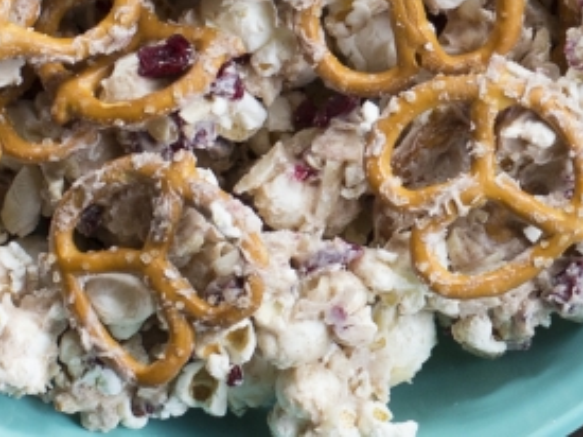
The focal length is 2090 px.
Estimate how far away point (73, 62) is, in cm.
38.2
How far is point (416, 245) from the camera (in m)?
0.38
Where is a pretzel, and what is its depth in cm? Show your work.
Position in the image: (484, 179)
Opposite edges: (439, 79), (528, 281)
Size in the image = √((528 - 439)² + (281 - 79)²) = 221 px
Real size ≈ 4.0 cm
Depth = focal length · real size / size in the image = 2090 · 4.0 / 221 = 37.8 cm
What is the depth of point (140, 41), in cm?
39.0
